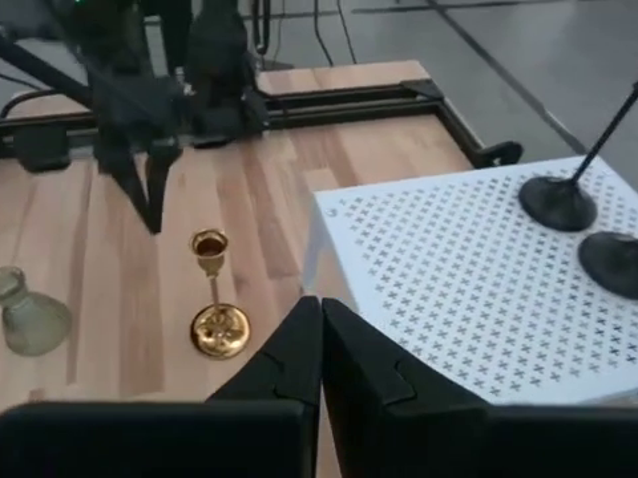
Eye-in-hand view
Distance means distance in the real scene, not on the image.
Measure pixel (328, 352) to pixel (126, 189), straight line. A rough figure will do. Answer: 33 cm
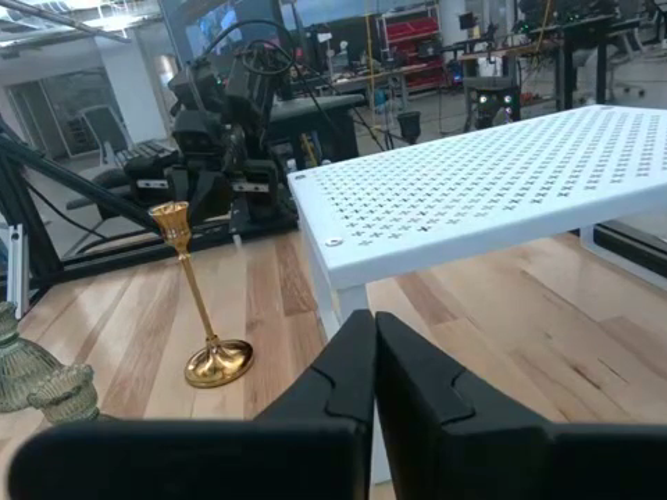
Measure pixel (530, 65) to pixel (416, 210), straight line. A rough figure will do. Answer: 461 cm
